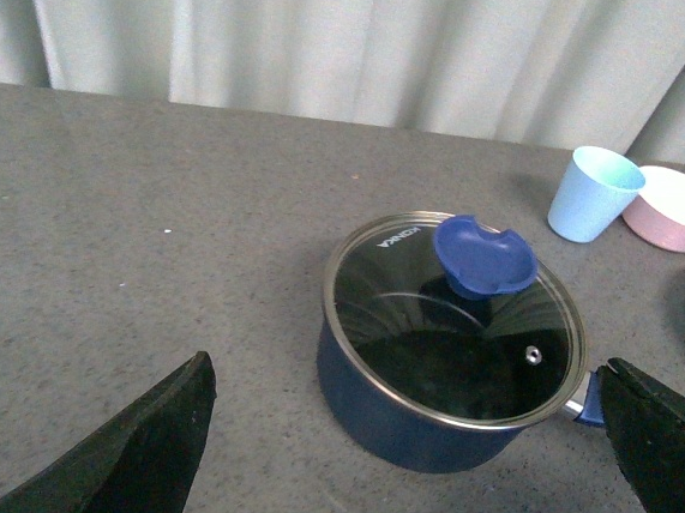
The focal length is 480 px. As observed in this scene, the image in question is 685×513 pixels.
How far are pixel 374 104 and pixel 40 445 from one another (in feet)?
1.648

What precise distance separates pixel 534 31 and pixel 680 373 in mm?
399

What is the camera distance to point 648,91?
24.55 inches

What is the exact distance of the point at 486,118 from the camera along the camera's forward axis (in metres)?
0.634

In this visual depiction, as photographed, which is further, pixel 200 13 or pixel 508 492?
pixel 200 13

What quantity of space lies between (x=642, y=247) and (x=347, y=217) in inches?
13.44

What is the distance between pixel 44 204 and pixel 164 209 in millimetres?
100

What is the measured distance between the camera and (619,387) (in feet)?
0.297

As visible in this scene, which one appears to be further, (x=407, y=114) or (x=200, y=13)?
(x=407, y=114)

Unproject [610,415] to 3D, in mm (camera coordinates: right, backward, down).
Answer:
(54, -94, 32)

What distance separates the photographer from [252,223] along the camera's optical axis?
1.490 feet

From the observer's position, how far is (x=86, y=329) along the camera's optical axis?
34.3cm

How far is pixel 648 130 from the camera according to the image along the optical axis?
0.705m

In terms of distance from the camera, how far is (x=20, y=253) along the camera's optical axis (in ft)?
1.262

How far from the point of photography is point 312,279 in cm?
41.3

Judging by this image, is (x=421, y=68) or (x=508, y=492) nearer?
(x=508, y=492)

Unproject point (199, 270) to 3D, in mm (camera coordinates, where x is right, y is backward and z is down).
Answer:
(-118, -401, 12)

